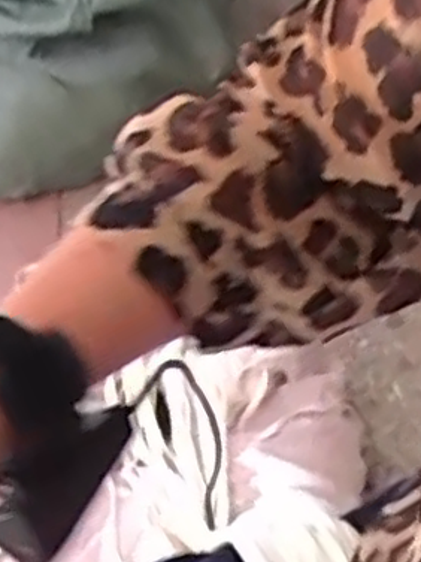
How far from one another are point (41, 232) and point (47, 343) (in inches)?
40.65

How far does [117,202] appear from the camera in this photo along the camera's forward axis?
354 mm

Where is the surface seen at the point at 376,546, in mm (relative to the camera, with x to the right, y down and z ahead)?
(71, 113, 400)

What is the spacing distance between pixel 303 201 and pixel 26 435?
0.140 meters

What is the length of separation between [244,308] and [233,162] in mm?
60

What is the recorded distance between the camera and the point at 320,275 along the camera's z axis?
0.367 meters

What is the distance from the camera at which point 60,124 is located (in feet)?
4.230

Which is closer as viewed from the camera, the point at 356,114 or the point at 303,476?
the point at 356,114

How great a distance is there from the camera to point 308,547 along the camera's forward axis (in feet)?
1.487

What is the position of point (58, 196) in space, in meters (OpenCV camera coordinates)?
(-0.226, -0.126, 1.350)

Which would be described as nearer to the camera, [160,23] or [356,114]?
[356,114]

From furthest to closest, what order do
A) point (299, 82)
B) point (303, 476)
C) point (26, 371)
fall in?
point (303, 476)
point (299, 82)
point (26, 371)

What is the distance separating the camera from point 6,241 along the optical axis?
1.308 metres

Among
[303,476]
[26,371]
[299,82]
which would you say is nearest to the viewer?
[26,371]

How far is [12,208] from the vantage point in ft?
4.288

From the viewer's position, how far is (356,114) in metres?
0.331

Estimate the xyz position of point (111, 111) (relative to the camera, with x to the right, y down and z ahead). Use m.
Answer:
(-0.148, -0.252, 1.351)

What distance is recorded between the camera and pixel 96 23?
1143 millimetres

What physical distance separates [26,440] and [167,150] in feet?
0.402

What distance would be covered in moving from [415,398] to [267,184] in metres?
0.798

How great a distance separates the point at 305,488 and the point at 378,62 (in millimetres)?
585

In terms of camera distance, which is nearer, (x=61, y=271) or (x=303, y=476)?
(x=61, y=271)

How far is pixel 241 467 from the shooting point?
2.801 feet
